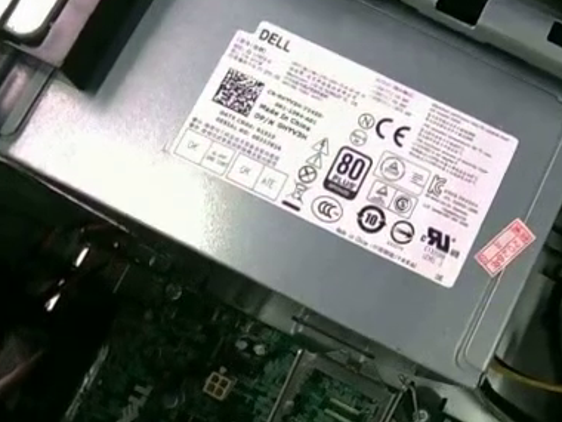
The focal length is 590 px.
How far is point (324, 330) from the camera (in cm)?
28.4
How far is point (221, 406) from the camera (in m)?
0.27
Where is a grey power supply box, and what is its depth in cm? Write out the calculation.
Location: (337, 148)
Endpoints: (127, 44), (538, 252)
Apparent size = √((538 - 127)² + (252 - 44)²) = 461 px
True size ≈ 11.6 cm
Depth = focal length × true size / apparent size = 590 × 11.6 / 461 = 14.8 cm
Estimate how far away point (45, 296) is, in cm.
23.3
